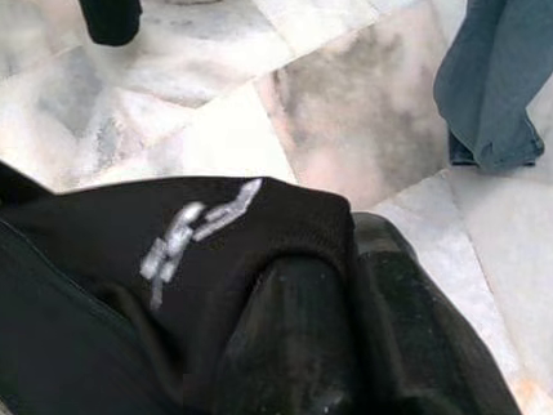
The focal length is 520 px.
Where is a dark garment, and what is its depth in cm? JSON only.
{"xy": [527, 5], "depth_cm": 42.9}
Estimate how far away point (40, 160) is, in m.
0.84
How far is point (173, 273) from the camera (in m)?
0.10
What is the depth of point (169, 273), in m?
0.10
